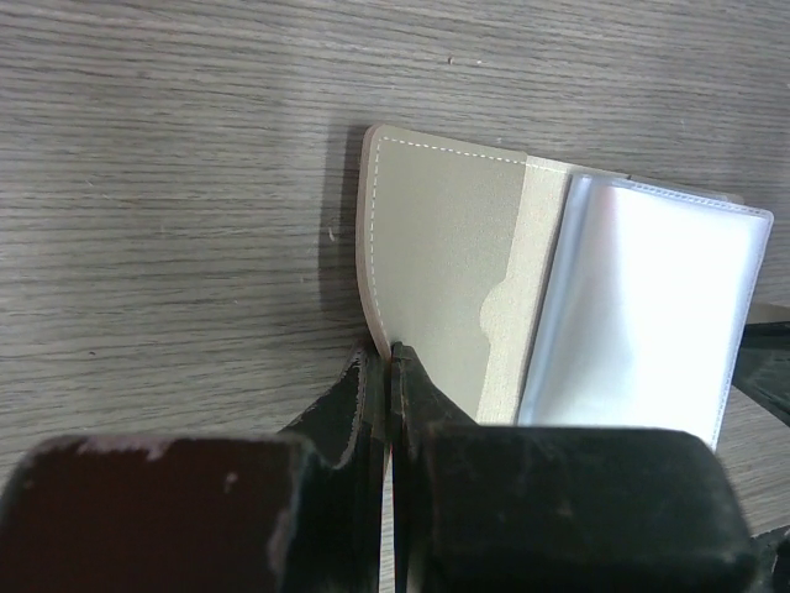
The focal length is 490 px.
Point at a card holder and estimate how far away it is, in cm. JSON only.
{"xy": [657, 266], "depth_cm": 16.5}
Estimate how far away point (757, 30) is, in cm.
17.7
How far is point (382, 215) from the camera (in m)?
0.143
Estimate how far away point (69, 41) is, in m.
0.108
